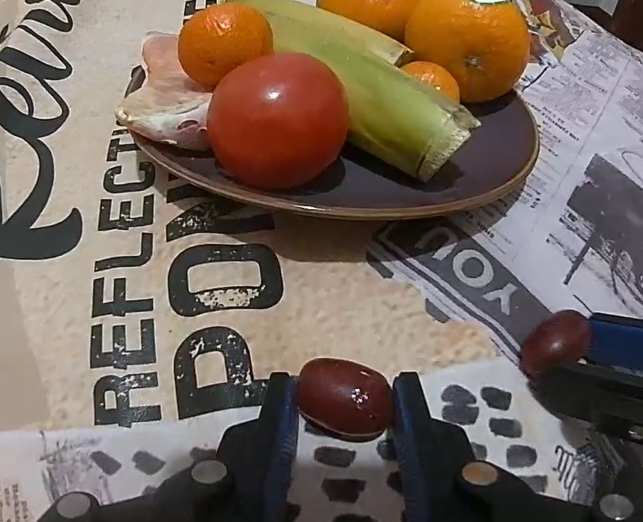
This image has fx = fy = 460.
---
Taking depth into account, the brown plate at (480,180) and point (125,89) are 189mm apart.
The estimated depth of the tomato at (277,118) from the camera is 135mm.
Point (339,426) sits 117mm from the camera.
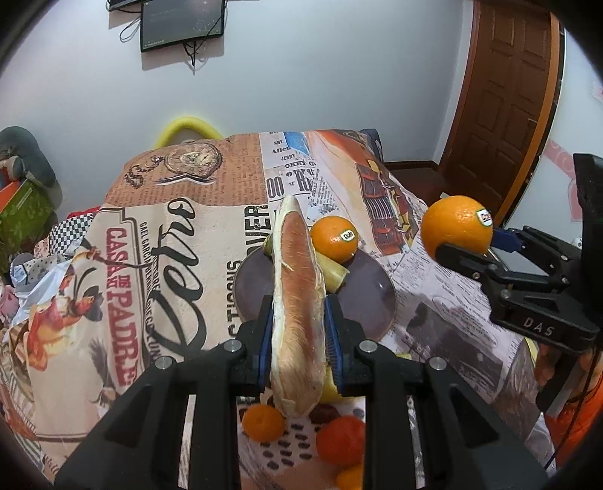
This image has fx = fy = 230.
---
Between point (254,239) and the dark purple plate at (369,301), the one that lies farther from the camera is point (254,239).
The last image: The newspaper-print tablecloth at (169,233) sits 294mm from the camera.
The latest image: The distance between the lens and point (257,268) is 283mm.
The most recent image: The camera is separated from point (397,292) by 282mm.
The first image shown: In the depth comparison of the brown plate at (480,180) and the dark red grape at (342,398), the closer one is the dark red grape.
